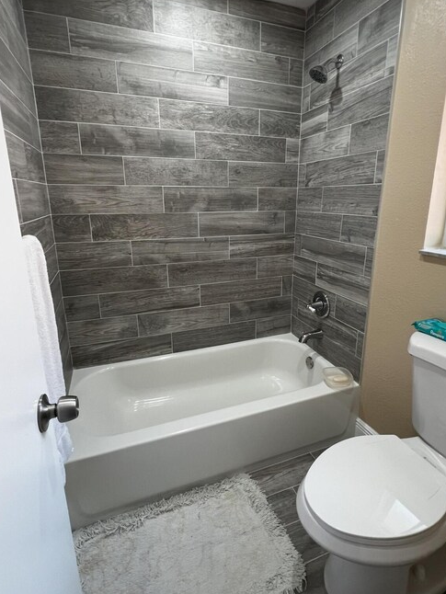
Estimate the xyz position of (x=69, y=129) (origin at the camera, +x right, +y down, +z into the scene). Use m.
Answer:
(-0.81, -0.89, 1.69)

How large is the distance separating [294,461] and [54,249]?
1.76 m

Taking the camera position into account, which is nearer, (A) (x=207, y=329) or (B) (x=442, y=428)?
(B) (x=442, y=428)

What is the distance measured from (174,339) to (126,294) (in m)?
0.45

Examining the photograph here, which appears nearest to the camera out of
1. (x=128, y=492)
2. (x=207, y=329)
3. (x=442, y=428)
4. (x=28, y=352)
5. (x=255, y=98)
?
(x=28, y=352)

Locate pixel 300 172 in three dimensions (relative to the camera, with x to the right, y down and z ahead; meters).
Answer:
(0.53, -0.86, 2.12)

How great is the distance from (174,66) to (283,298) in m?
1.63

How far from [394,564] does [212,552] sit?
733 millimetres

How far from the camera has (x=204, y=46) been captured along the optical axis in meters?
1.76

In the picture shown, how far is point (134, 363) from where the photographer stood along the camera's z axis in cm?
213

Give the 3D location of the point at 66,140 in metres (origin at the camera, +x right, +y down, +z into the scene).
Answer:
(-0.83, -0.84, 1.71)

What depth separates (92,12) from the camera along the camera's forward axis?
1585mm

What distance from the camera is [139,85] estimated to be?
172 cm

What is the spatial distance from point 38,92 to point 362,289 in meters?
1.95

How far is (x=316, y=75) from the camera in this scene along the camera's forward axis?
1636 millimetres

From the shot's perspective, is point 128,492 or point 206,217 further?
point 206,217

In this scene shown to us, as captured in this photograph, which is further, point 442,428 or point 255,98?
point 255,98

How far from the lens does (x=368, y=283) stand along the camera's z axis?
1633mm

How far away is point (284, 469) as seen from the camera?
173 centimetres

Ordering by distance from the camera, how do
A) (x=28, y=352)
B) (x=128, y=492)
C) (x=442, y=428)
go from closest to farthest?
(x=28, y=352) < (x=442, y=428) < (x=128, y=492)

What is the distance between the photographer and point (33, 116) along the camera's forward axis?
1.58 meters

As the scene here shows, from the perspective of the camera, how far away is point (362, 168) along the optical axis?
5.17 ft

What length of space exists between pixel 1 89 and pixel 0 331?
101 cm
